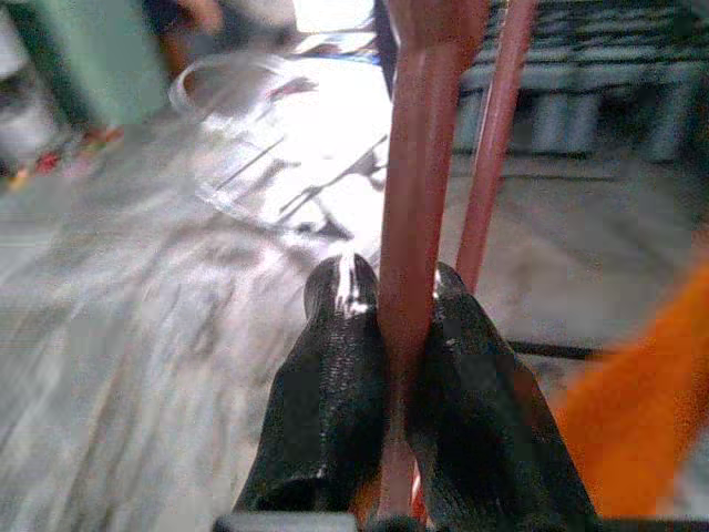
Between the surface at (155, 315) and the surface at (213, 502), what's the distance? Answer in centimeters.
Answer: Roughly 48.7 centimeters.
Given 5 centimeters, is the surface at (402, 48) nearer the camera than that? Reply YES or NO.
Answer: NO.
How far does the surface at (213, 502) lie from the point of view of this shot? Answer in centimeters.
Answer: Roughly 78.5 centimeters.
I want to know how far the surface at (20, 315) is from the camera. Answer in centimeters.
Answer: Roughly 113.2 centimeters.
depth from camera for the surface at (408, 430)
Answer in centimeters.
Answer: Roughly 6.9 centimeters.
